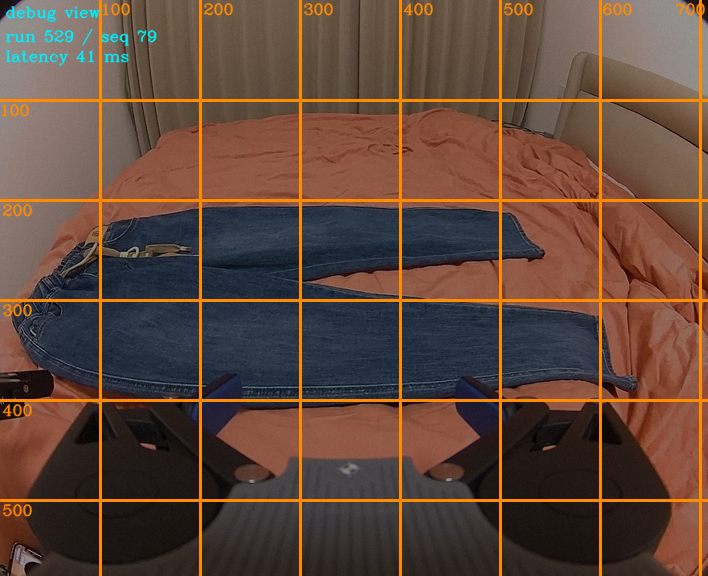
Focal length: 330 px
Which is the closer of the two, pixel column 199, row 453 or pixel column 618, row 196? pixel column 199, row 453
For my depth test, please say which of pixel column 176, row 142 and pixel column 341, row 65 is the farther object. pixel column 341, row 65
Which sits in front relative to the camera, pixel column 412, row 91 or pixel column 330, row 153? pixel column 330, row 153
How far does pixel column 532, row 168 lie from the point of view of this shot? approximately 88.1 cm
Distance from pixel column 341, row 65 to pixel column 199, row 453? approximately 190.2 cm
